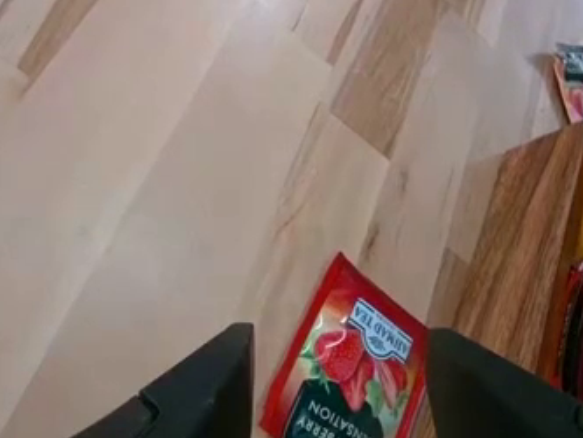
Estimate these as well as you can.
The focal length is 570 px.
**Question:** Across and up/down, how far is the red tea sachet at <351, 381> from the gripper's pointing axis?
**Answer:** You'd move 0.8 centimetres to the right and 6.2 centimetres down.

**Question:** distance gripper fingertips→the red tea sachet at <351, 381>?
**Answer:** Looks like 11.0 centimetres.

